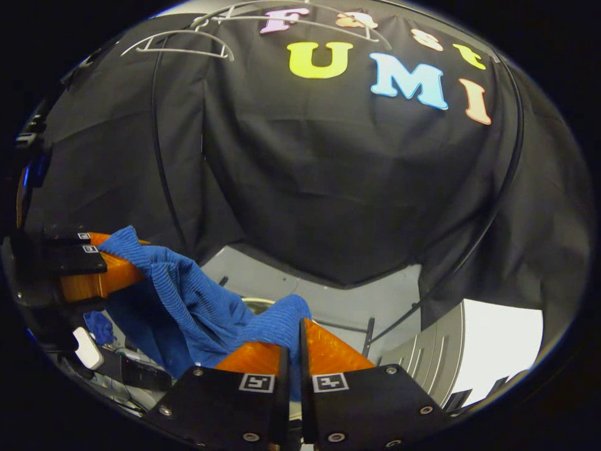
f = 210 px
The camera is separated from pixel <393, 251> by 104.0 centimeters.
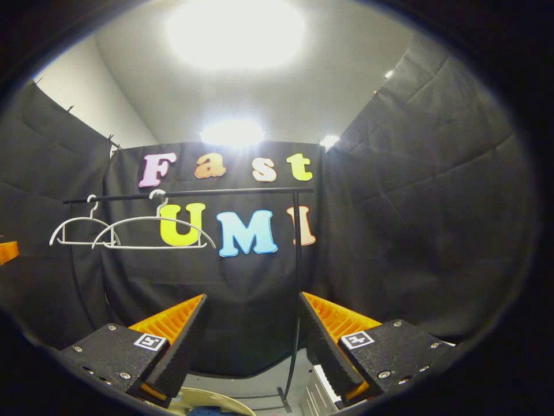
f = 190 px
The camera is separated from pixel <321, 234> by 120.6 centimeters.
